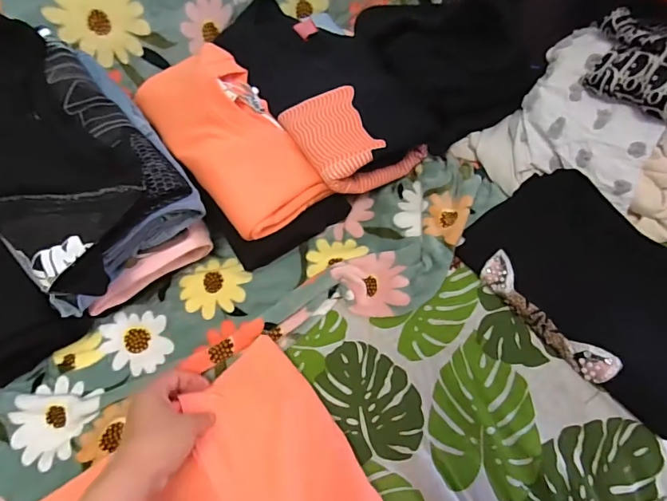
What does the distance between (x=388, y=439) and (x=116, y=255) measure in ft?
1.21

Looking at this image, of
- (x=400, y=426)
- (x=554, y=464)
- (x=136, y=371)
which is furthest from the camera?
(x=136, y=371)

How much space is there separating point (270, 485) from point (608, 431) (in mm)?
347

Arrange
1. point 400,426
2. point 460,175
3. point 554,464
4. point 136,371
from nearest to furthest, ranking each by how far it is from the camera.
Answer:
point 554,464
point 400,426
point 136,371
point 460,175

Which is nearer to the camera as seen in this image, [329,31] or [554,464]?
[554,464]

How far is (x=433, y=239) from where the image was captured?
1.906ft

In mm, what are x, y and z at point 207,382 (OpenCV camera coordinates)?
(-149, 157, 532)

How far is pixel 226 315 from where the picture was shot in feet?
1.96

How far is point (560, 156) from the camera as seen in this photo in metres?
0.58

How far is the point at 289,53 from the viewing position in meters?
0.67

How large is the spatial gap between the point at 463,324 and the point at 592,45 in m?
0.40

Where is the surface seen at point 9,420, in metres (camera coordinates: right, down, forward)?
(-0.384, 0.201, 0.530)

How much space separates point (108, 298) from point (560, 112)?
62.2 centimetres

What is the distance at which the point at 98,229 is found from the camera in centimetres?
44.4

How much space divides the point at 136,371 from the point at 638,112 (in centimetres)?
68.5

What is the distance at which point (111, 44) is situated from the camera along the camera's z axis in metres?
0.68

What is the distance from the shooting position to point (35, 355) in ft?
1.84

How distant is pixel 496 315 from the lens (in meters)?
0.53

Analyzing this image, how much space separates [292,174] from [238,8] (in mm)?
352

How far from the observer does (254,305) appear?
597 mm

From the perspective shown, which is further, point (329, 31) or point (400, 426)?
point (329, 31)

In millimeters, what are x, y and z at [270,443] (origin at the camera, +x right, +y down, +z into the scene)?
(-69, 213, 496)

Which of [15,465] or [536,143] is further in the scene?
[536,143]
